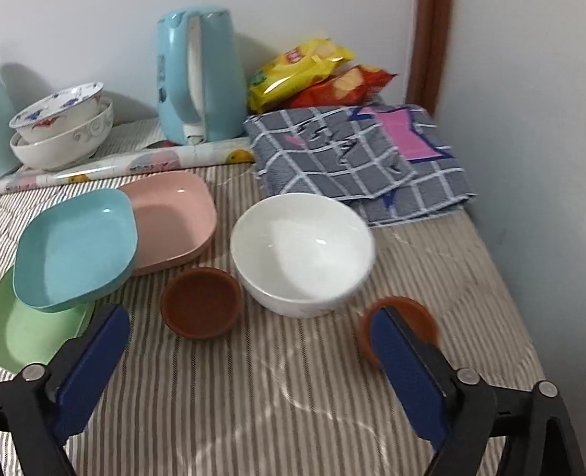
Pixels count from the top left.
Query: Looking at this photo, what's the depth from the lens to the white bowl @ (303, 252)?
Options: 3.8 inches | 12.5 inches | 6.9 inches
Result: 12.5 inches
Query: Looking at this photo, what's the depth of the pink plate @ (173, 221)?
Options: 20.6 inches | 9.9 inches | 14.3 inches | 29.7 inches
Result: 14.3 inches
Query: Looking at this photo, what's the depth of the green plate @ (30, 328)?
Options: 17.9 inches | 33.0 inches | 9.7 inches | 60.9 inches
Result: 9.7 inches
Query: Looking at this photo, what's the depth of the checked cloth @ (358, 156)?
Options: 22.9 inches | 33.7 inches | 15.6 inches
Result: 15.6 inches
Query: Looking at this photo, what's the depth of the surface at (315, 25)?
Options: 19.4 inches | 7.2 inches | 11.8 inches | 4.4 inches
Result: 19.4 inches
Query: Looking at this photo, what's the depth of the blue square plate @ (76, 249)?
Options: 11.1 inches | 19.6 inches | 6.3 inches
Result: 11.1 inches
